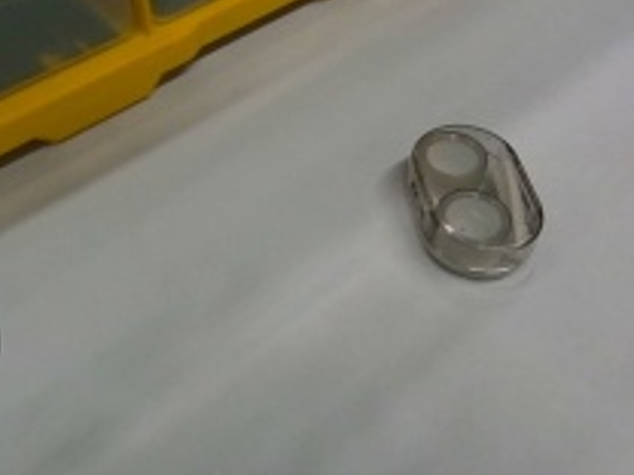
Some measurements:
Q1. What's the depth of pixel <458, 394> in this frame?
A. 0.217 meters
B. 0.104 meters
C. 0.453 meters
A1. A

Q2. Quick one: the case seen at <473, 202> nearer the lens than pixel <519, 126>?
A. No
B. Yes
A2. B

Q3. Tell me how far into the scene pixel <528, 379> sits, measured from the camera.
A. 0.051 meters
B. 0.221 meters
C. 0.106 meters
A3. B

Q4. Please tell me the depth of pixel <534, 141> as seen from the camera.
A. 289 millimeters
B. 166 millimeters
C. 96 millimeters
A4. A

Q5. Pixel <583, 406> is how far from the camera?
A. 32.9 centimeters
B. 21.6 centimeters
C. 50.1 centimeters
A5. B

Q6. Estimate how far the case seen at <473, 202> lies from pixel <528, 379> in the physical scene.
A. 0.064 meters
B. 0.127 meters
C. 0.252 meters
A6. A

